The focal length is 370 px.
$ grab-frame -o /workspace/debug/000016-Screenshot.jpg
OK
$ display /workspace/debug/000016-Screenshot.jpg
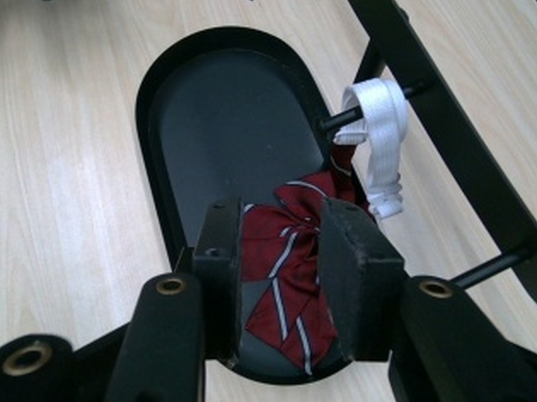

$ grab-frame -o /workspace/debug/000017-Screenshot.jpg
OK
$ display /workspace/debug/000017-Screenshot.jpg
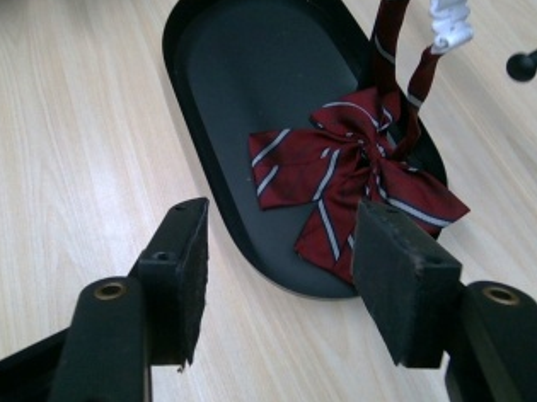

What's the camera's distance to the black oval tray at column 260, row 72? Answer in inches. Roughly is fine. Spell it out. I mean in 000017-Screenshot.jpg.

Thirteen inches.

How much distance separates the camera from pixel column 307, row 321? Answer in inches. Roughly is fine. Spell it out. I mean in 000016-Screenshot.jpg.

Eleven inches.

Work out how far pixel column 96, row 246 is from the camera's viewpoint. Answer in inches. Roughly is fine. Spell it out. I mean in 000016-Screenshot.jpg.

Twelve inches.

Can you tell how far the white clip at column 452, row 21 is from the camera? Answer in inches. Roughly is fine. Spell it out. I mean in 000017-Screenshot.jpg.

Six inches.

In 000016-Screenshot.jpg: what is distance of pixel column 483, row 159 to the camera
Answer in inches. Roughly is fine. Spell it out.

Five inches.

